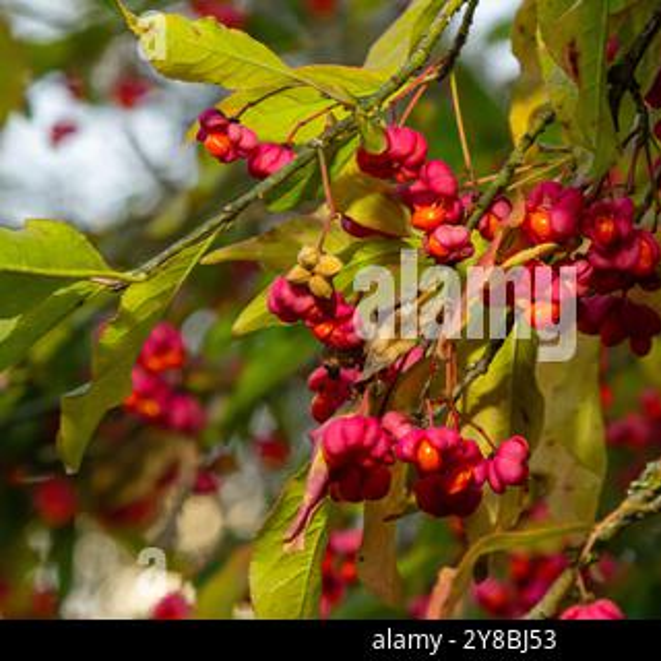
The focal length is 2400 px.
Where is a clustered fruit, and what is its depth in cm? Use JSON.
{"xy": [428, 461], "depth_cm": 42.5}
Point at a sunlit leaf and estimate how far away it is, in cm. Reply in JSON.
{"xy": [120, 352], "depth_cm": 45.2}
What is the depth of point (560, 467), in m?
0.507
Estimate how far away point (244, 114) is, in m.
0.454
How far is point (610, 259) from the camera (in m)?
0.437
